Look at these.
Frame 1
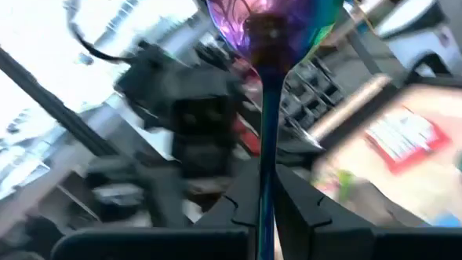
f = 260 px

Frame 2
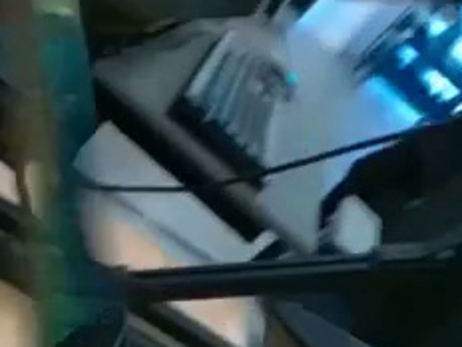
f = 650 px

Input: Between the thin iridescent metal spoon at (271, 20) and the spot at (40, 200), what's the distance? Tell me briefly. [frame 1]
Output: ~581.1 cm
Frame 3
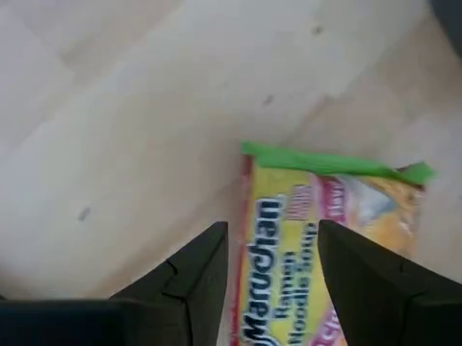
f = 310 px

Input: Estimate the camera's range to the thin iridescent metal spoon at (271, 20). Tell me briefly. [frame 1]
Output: The thin iridescent metal spoon at (271, 20) sits about 8.2 cm away.
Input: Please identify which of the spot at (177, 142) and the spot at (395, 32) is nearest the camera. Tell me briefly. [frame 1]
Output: The spot at (177, 142) is closest.
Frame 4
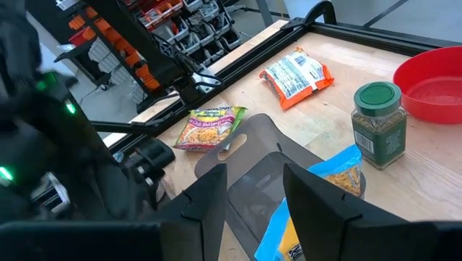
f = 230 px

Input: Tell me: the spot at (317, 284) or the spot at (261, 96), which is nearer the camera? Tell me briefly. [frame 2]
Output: The nearer one is the spot at (317, 284).
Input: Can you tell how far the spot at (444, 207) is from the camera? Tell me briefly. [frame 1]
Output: About 35.8 cm from the camera.
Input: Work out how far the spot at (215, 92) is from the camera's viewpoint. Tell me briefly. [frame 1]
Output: 19.5 cm or so.
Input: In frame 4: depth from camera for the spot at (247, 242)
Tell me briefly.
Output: Estimated at 31.9 cm.
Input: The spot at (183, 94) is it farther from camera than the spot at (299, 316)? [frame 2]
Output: yes
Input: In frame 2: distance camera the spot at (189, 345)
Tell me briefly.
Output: Its depth is about 59.0 cm.
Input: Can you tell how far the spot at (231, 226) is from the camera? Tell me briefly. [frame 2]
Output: About 79.3 cm from the camera.
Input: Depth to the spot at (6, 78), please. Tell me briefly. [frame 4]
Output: That's 17.4 cm.
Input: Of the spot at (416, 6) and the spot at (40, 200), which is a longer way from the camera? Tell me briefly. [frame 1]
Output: My answer is the spot at (40, 200).
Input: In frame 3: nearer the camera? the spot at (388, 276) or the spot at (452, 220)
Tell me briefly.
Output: The spot at (388, 276), by the look of it.
